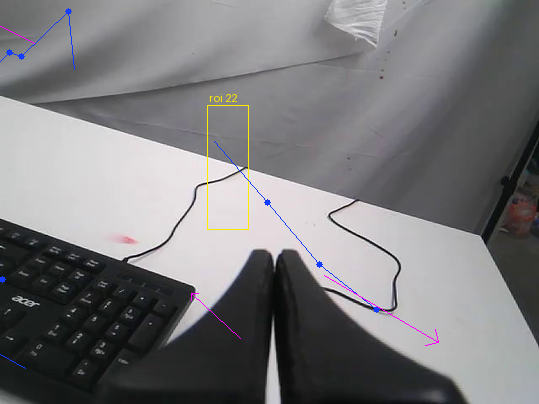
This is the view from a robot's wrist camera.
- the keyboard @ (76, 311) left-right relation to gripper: left
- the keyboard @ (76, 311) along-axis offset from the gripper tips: 17.7 centimetres
